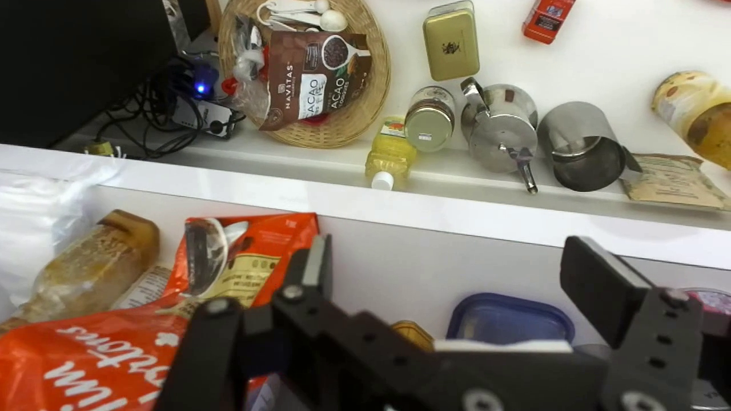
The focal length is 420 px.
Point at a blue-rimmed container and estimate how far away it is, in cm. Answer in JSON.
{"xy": [507, 319], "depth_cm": 26.8}
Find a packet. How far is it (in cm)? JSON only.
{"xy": [113, 348], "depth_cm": 19.8}
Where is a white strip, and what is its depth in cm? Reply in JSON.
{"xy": [429, 211], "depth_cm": 28.1}
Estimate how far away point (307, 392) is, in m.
0.108
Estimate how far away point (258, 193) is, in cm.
30.0
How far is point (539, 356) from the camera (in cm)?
9.5
